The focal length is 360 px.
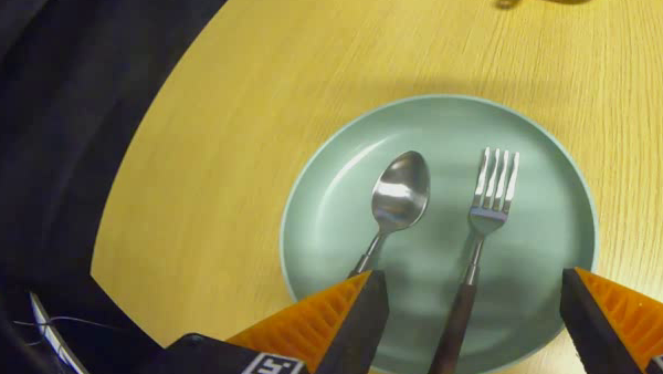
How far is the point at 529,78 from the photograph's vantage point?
238mm

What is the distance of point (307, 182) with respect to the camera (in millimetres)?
266

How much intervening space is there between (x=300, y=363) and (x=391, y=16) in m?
0.363

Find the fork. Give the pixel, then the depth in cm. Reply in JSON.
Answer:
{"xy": [472, 257], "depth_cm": 20.7}

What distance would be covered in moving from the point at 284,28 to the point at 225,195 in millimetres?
240

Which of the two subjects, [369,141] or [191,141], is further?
[191,141]

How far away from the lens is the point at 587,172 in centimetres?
19.4

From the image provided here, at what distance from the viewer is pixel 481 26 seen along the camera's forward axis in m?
0.280

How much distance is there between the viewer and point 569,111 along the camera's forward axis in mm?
213

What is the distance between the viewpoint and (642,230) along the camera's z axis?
0.164 meters

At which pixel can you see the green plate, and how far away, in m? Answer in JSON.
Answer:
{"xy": [543, 169], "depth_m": 0.201}

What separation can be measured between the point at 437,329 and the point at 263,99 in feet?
0.950

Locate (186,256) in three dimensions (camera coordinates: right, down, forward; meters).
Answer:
(-0.152, 0.080, 0.338)

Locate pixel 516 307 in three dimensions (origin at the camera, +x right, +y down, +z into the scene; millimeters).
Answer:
(102, 86, 186)

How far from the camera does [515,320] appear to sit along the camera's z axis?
183 mm

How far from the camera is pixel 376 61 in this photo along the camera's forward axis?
316 millimetres

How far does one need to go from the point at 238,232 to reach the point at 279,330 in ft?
0.682

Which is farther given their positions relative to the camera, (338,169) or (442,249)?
(338,169)

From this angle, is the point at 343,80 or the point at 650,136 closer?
the point at 650,136
